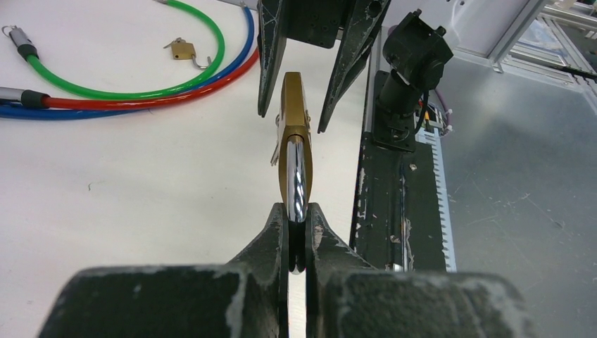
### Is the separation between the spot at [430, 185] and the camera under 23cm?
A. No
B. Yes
A. No

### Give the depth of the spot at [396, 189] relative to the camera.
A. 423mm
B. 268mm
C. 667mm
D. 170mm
A. 423mm

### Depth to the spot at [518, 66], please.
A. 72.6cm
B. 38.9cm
A. 72.6cm

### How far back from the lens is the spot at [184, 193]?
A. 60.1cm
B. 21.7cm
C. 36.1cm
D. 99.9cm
C. 36.1cm

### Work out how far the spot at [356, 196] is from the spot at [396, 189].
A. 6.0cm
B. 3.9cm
A. 6.0cm

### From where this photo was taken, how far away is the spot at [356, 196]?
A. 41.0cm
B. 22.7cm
A. 41.0cm

